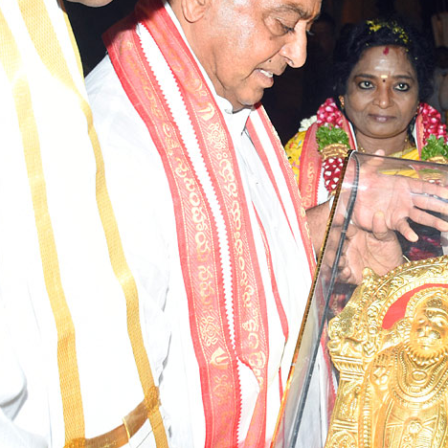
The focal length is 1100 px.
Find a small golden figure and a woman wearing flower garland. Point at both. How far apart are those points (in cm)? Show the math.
Small golden figure: pixel (415, 418), depth ~ 109.7 cm
Woman wearing flower garland: pixel (372, 108), depth ~ 218.7 cm
Difference across the image ~ 40.9 cm
Depth difference = 218.7 - 109.7 = 109.0 cm
Total distance = sqrt(difference across the image**2 + depth difference**2) = sqrt(40.9**2 + 109.0**2) = 116.4 cm
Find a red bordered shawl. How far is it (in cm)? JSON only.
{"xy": [212, 235], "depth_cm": 116.4}
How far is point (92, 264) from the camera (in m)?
0.94
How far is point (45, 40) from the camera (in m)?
0.94
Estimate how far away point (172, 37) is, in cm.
123.6
